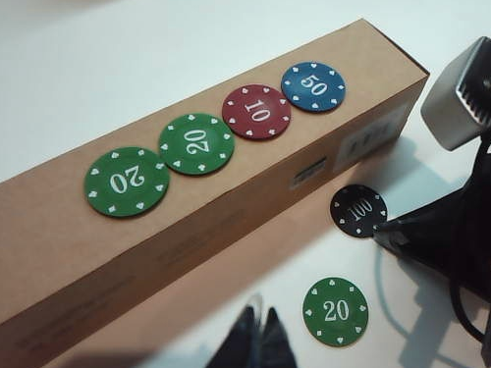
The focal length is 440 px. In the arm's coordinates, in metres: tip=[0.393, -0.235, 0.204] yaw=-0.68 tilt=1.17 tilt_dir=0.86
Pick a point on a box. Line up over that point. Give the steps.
Box: at (48, 238)
Spot straight below the gripper: below the image
Gap right in the image ≈ -0.097 m
Gap up in the image ≈ 0.060 m
Image right, in the arm's axes = (cos(yaw), sin(yaw)) = (cos(-0.68), sin(-0.68)) = (0.778, -0.629)
Image up, in the arm's axes = (-sin(yaw), cos(yaw)) = (0.629, 0.778)
Move = gap right × image right + gap up × image up = -0.097 × (0.778, -0.629) + 0.060 × (0.629, 0.778) = (-0.038, 0.108) m
New position = tip + move = (0.393, -0.235) + (-0.038, 0.108) = (0.355, -0.127) m
Distance to move = √((-0.038)² + 0.108²) = 0.114 m
Already lined up (within 0.02 m)? 0.114 ≥ 0.02, so no
